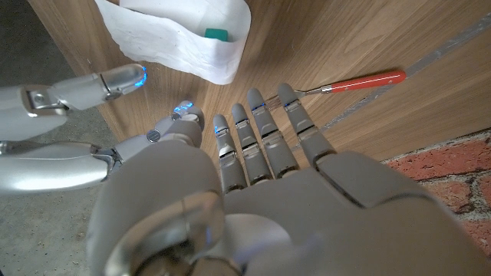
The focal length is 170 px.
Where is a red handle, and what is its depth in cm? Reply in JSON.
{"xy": [393, 77], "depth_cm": 22.4}
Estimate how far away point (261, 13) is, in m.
0.185
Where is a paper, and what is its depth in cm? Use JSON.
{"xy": [156, 27], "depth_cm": 19.4}
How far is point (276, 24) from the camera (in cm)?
19.3
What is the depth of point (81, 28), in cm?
21.5
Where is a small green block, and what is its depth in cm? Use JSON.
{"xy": [219, 34], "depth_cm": 20.0}
